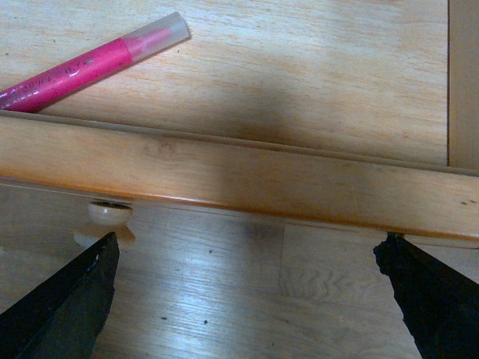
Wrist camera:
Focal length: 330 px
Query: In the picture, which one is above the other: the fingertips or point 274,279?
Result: The fingertips
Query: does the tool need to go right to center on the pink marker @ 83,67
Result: No
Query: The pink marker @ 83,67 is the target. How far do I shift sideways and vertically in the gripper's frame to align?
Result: Left: 7.3 cm; up: 3.3 cm
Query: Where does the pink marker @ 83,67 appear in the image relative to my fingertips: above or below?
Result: Above
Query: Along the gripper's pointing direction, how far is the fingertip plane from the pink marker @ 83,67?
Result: Roughly 8.4 cm
